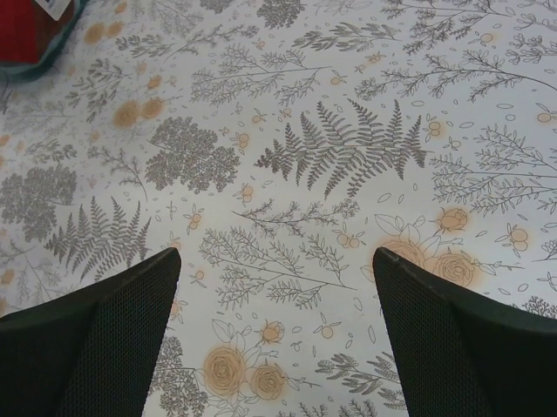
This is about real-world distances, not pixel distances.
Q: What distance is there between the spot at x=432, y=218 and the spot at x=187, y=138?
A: 264 millimetres.
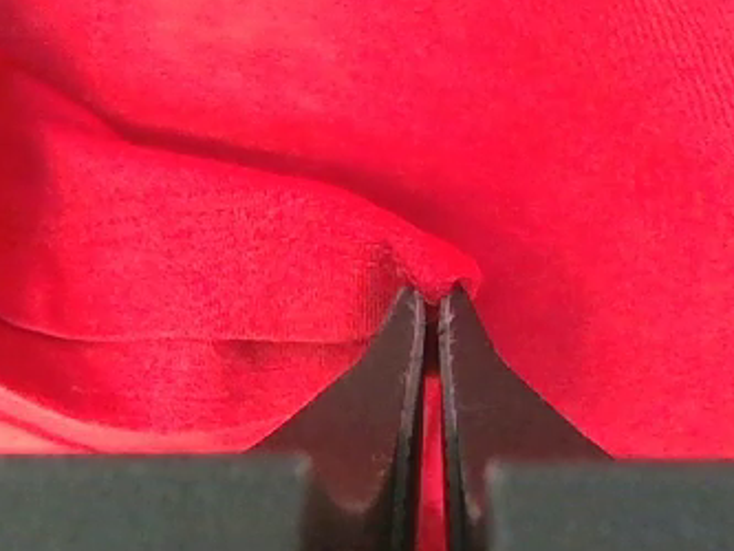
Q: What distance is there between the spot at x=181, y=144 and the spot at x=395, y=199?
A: 45 millimetres.
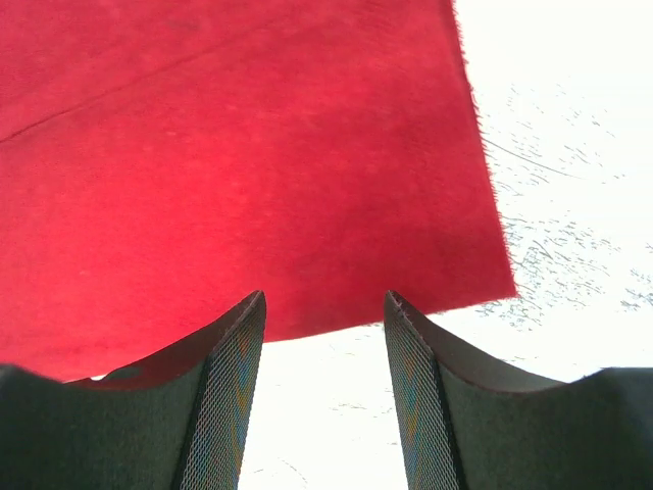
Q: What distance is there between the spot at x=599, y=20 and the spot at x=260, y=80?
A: 118 millimetres.
